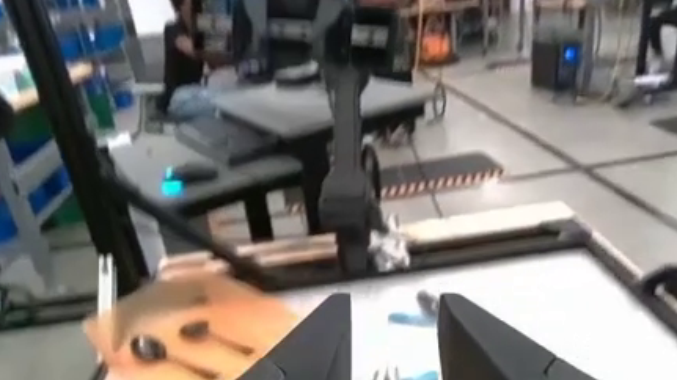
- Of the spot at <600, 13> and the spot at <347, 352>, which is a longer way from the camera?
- the spot at <600, 13>
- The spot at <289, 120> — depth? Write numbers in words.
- one thousand two hundred thirty-two millimetres
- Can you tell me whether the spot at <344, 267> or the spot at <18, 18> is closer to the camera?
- the spot at <18, 18>
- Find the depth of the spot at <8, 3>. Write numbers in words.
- six hundred twenty-nine millimetres
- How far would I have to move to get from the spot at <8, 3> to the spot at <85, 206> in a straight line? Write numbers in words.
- two hundred sixty-six millimetres
